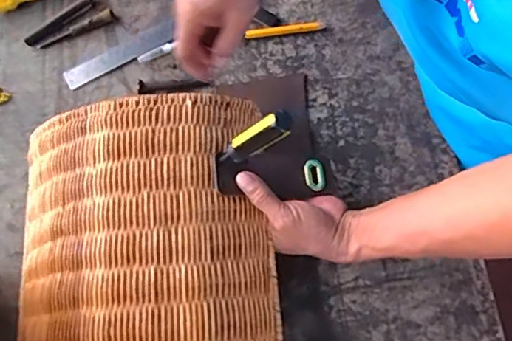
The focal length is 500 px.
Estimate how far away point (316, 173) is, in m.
0.494
